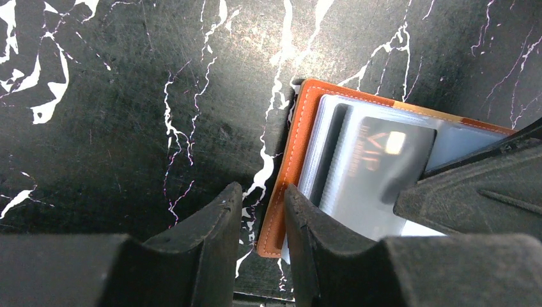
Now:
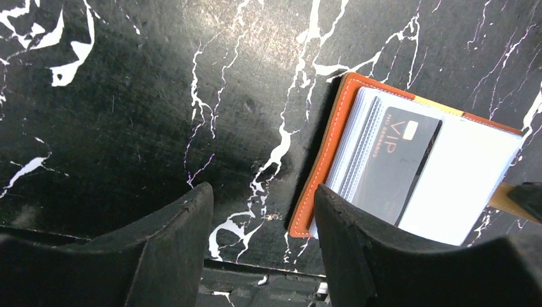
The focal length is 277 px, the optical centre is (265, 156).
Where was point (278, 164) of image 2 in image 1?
[262, 189]
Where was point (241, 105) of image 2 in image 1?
[217, 131]
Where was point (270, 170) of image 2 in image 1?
[254, 195]
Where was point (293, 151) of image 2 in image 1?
[276, 174]
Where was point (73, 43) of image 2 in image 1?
[49, 84]
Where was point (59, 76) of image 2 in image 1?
[39, 114]
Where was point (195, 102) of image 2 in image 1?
[170, 131]
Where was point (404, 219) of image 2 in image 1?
hidden
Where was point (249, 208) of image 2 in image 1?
hidden
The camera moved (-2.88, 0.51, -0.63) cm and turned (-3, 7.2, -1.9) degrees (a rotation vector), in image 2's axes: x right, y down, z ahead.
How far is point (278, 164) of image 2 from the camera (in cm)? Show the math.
Match in image 1: (262, 189)
Lens distortion: small
Without the rotation = (262, 189) rotated by (3, -7.2, 1.9) degrees = (226, 174)
Disparity in x = 226 − 278 = -52 px
Pixels from centre = 226 − 265 = -39 px
Depth = (focal length × move right − pixels from centre × move ahead) / disparity = (277 × (-2.88) − (-39) × (-0.63)) / (-52) = (-797.76 − 24.57) / (-52) = -822.33 / (-52) = 15.8 cm
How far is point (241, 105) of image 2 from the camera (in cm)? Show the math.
Match in image 1: (217, 131)
Lens distortion: small
Without the rotation = (217, 131) rotated by (3, -7.2, 1.9) degrees = (181, 113)
Disparity in x = 181 − 241 = -60 px
Pixels from centre = 181 − 265 = -84 px
Depth = (focal length × move right − pixels from centre × move ahead) / disparity = (277 × (-2.88) − (-84) × (-0.63)) / (-60) = (-797.76 − 52.92) / (-60) = -850.68 / (-60) = 14.2 cm
